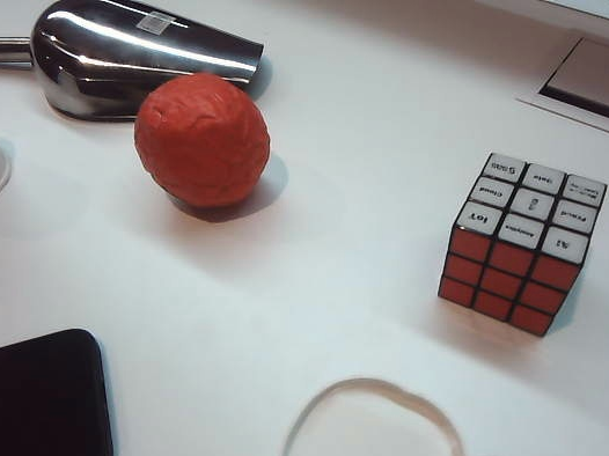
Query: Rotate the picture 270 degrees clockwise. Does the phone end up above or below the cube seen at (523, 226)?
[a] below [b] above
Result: a
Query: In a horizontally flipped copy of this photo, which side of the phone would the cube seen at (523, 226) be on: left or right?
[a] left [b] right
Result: a
